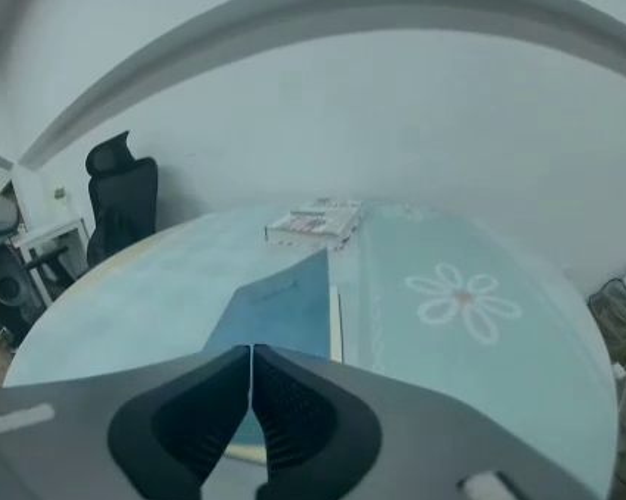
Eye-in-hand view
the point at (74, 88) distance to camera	576 mm
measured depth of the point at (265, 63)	653 mm
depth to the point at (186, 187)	920 mm
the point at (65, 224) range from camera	1032 mm
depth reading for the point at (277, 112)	731 mm
